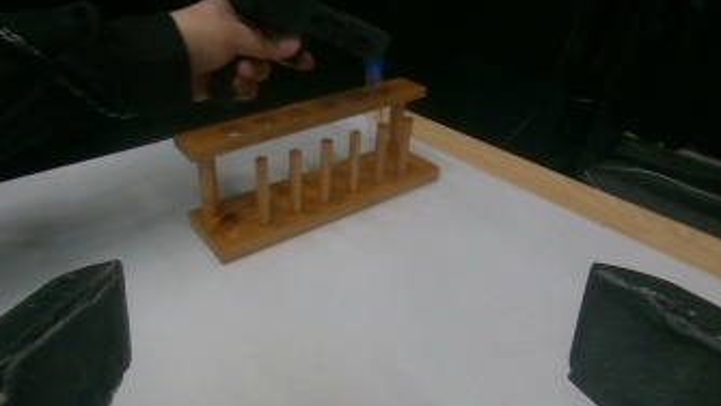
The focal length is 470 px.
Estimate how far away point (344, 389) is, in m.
0.28
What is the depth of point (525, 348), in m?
0.30
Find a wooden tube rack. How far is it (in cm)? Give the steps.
Pixel: (247, 221)
Edges: (294, 104), (325, 223)
Size in pixels = sqrt((325 - 294)^2 + (223 - 104)^2) = 123 px
Actual size: about 10.5 cm
Depth = focal length * actual size / size in pixels = 470 * 10.5 / 123 = 40.1 cm
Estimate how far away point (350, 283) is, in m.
0.35
